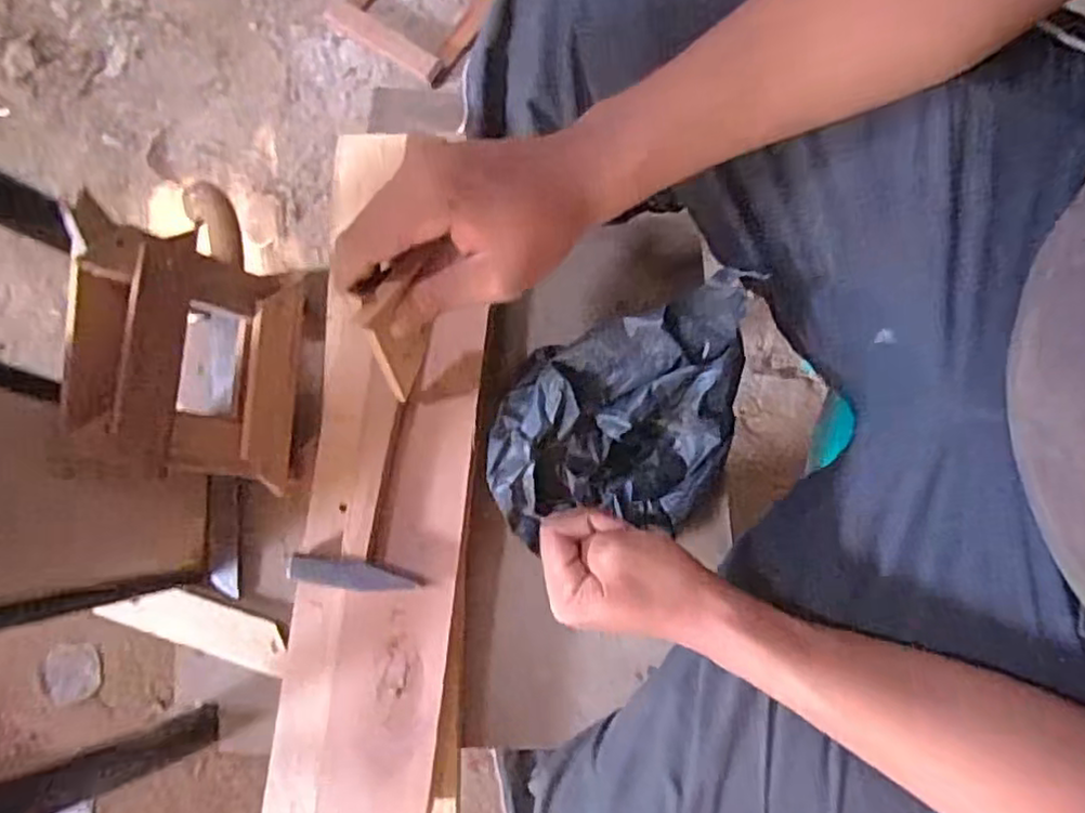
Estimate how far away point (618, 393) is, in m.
0.479
